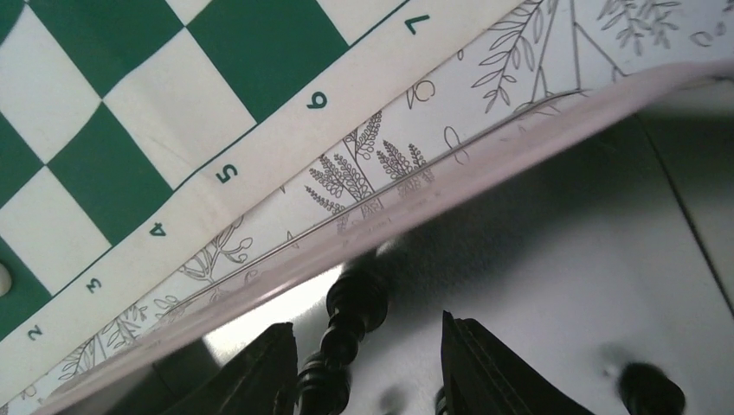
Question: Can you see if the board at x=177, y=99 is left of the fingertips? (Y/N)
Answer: Y

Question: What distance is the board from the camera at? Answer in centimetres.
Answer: 11.9

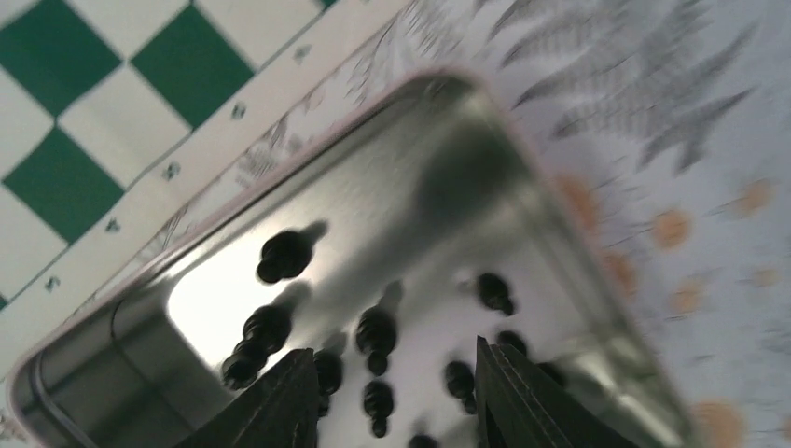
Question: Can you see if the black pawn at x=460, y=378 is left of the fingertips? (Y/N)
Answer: N

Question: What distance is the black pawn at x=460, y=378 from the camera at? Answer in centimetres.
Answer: 18.4

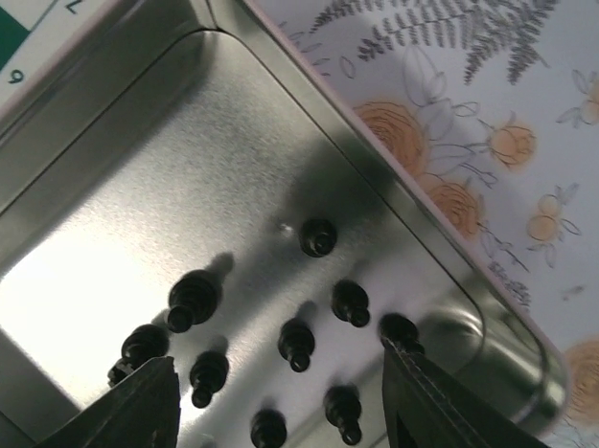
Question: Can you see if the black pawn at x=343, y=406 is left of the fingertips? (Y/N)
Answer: N

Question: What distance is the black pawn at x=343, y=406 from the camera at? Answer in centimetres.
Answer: 17.4

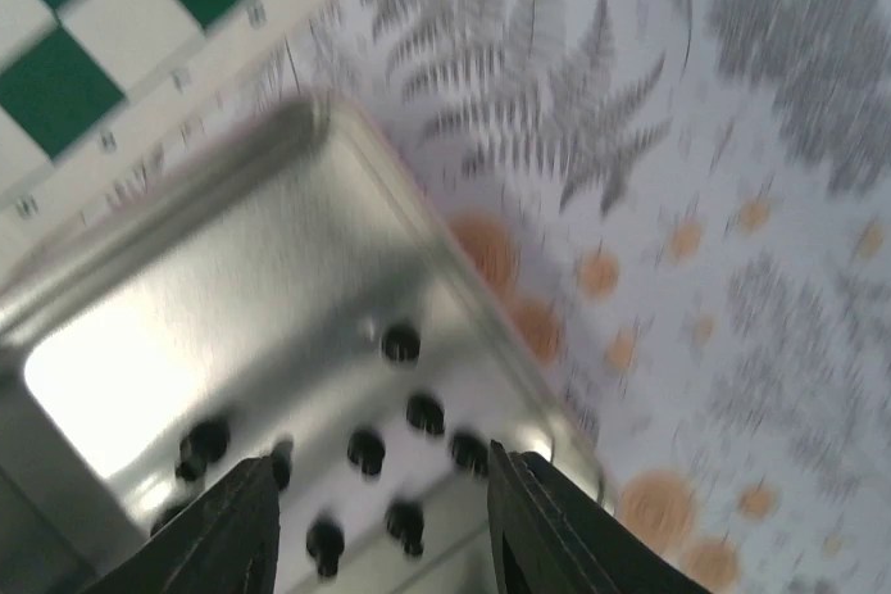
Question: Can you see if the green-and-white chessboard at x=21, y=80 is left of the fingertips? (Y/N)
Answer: Y

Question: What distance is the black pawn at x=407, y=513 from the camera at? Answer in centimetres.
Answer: 22.8

